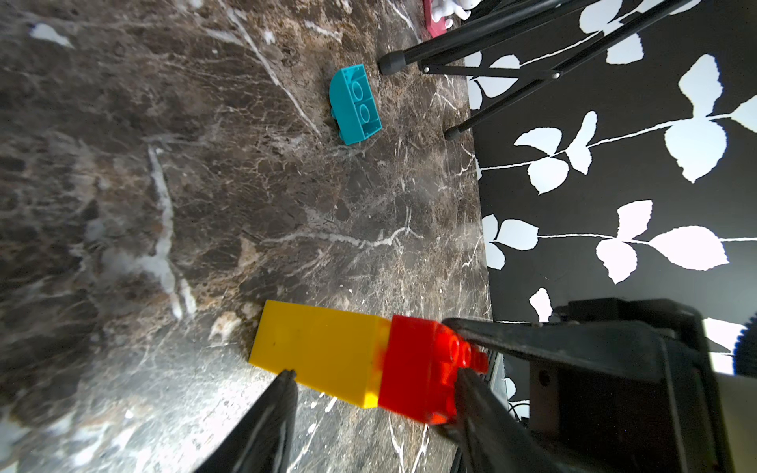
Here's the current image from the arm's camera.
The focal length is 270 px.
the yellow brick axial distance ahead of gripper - 0.02 meters
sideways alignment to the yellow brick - left: 0.02 meters
